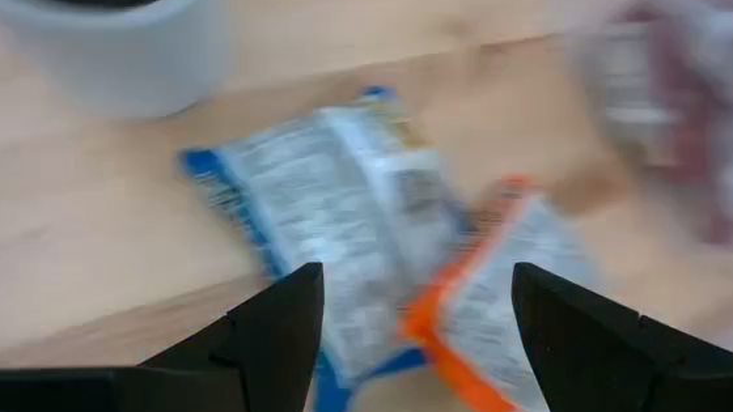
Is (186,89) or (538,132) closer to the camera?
(186,89)

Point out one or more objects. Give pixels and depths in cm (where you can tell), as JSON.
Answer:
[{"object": "blue-and-white noodle packet", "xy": [317, 219], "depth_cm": 18.7}, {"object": "white plant pot", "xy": [101, 35]}]

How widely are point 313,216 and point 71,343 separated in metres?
0.12

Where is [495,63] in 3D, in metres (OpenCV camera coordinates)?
(0.088, -0.097, 0.287)

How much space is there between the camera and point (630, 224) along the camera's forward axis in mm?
284

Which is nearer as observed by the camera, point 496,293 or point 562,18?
point 496,293

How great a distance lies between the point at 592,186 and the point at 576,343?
24.3 centimetres

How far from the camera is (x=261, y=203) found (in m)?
0.18

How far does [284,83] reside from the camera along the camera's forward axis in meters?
0.24

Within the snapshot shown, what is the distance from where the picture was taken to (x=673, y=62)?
236mm

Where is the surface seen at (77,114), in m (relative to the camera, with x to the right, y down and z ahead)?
(-0.140, -0.045, 0.209)

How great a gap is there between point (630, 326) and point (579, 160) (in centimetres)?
24.9

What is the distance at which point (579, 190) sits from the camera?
0.28m

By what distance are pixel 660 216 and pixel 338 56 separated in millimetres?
239

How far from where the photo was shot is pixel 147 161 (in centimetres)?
21.2

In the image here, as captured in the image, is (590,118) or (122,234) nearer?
(122,234)

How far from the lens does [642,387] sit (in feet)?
0.19

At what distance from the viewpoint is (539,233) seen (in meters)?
0.19
